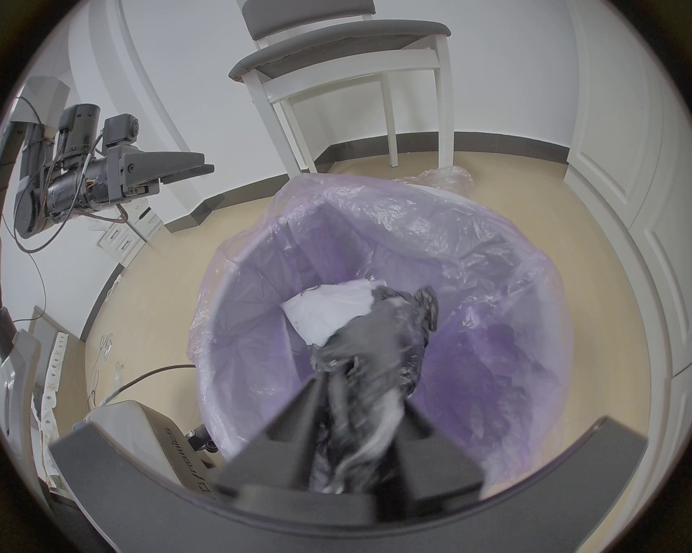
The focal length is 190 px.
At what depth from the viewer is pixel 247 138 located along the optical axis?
601mm

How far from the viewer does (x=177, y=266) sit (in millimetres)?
737

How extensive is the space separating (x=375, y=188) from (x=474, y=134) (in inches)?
34.99

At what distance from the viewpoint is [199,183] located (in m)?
0.852

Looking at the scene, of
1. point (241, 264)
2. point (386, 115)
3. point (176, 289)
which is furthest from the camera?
point (176, 289)

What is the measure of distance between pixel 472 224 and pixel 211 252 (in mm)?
884

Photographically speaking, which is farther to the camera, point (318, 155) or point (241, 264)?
point (318, 155)

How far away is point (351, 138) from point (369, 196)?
0.862m

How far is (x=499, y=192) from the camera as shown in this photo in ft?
1.498

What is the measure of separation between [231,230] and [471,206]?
35.11 inches

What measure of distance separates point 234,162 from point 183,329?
740 mm

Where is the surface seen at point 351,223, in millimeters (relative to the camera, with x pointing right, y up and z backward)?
(6, 49, -169)

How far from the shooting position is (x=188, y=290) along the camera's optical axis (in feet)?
1.932

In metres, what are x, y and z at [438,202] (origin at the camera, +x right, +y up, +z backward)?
(0.073, 0.058, -0.130)

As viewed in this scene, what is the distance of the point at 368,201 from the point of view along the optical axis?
15.4cm

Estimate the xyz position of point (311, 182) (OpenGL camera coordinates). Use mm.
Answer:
(-33, 97, -179)

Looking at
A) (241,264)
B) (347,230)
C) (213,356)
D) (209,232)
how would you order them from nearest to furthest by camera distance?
(213,356) < (241,264) < (347,230) < (209,232)

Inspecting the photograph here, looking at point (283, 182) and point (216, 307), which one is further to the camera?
point (283, 182)

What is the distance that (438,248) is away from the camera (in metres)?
0.137

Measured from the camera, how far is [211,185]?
850mm

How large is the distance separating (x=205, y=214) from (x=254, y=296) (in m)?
1.226

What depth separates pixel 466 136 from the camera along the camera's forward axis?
2.010 ft

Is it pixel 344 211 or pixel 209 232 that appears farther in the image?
pixel 209 232
